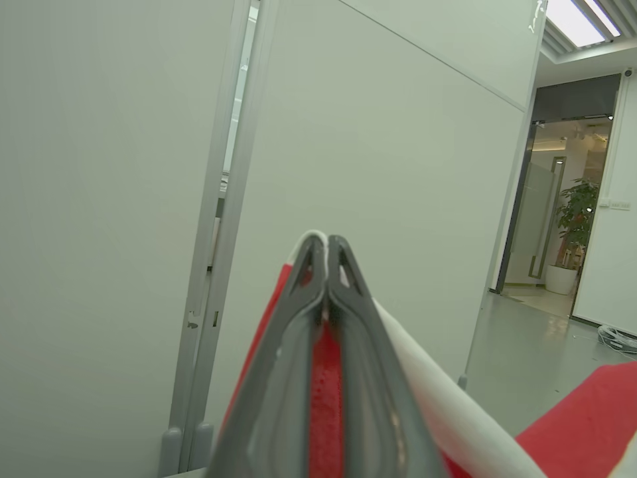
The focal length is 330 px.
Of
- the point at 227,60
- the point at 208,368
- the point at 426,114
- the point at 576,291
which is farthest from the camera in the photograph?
the point at 576,291

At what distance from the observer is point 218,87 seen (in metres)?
0.623

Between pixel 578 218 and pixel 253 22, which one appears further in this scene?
pixel 578 218

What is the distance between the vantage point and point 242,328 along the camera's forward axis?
74.7 centimetres

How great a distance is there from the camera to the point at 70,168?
524 mm

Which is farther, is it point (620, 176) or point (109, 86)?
point (620, 176)

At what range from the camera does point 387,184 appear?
899mm

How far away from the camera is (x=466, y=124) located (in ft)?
3.381

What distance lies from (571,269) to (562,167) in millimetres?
1249

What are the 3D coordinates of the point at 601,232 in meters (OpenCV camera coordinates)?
(3.020, -0.074, 3.384)

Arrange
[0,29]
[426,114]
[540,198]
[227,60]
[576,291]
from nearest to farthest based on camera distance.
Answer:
[0,29], [227,60], [426,114], [576,291], [540,198]

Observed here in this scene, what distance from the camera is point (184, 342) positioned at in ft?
2.241

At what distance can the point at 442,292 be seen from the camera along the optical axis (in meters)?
1.108

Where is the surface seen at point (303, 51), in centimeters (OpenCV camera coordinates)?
(-3.3, -41.9, 70.3)

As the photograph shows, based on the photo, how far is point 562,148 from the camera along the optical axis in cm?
385.2

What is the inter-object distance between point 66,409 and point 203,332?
10.83 inches

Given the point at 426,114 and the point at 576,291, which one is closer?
the point at 426,114

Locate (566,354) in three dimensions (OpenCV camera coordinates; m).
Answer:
(1.995, 0.925, 2.578)

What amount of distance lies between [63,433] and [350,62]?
0.990 metres

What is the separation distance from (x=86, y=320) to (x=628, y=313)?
14.697ft

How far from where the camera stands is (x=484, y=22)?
1.001 metres

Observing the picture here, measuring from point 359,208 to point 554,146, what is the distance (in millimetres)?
4247

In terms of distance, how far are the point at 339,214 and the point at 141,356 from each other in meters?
0.541
